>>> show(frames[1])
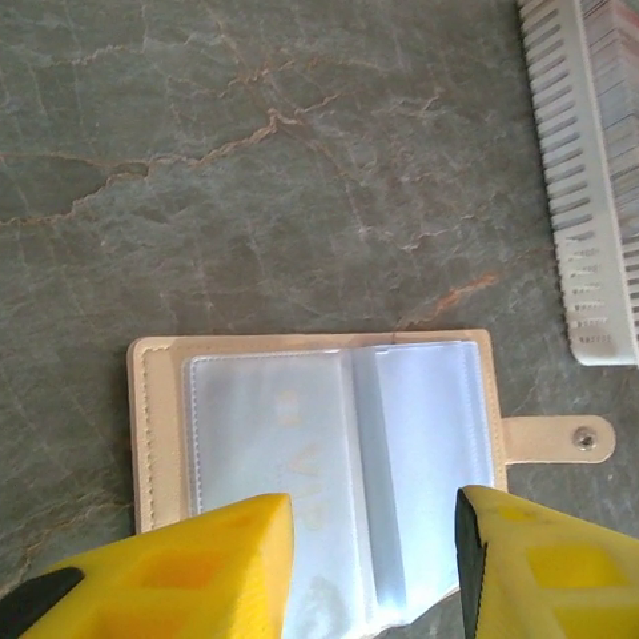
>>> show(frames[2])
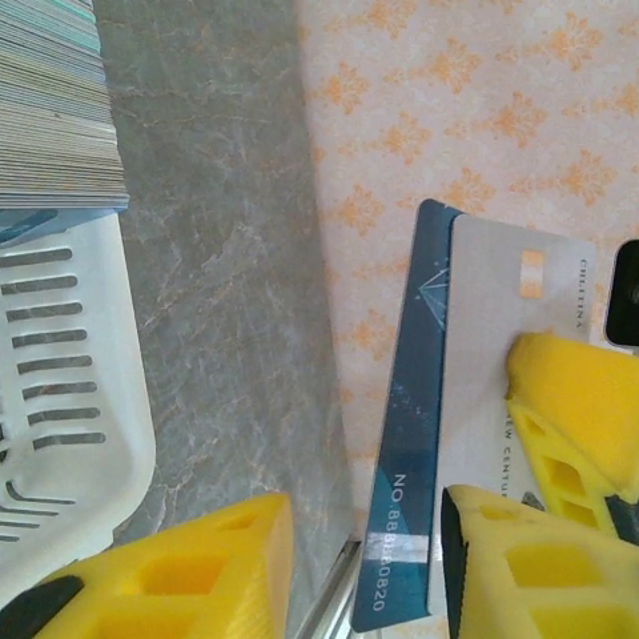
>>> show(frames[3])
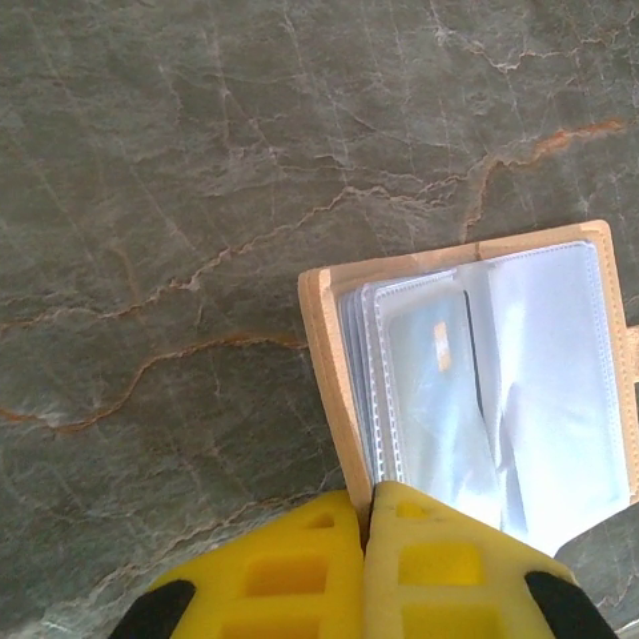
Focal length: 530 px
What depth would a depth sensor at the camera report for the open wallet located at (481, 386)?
Looks like 150 millimeters.
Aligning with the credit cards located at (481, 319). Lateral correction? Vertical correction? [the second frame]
Roughly 23 millimeters to the right and 23 millimeters up.
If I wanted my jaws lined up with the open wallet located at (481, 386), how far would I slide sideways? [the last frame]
For the open wallet located at (481, 386): 30 millimeters to the right.
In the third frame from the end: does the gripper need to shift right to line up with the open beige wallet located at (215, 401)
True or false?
false
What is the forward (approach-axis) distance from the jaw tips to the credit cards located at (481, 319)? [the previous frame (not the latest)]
I'd say 32 millimeters.
